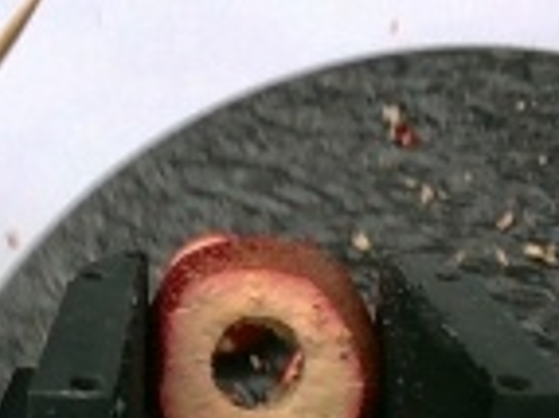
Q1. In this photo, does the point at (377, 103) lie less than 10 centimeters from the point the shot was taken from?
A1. no

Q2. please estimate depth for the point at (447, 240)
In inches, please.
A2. The point at (447, 240) sits about 8.1 inches away.

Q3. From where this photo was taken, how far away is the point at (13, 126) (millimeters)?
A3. Roughly 335 millimeters.

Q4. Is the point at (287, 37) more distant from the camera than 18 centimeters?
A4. yes

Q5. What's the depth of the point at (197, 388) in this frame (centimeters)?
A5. 10.5 centimeters, roughly.

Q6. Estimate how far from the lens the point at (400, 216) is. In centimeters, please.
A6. The camera is 21.5 centimeters from the point at (400, 216).

